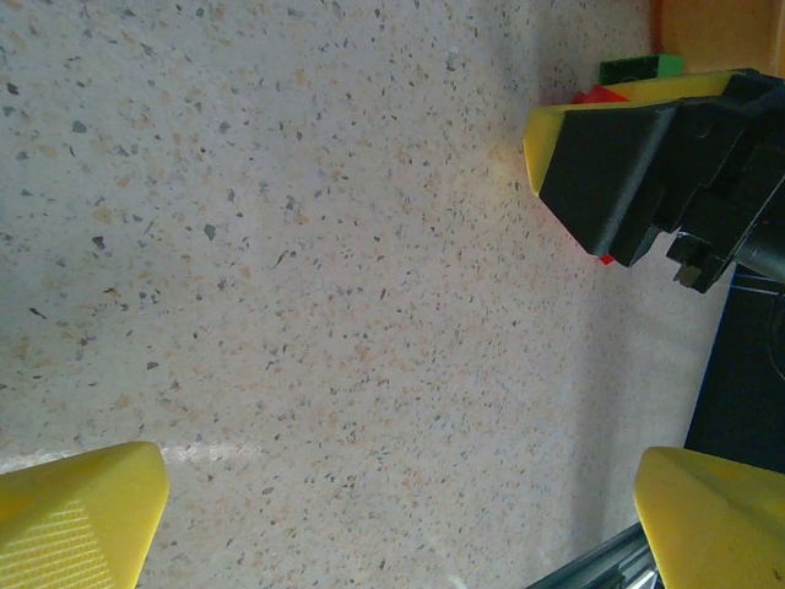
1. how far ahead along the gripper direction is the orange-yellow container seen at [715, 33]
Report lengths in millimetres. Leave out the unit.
256
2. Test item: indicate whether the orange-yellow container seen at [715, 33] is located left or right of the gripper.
right
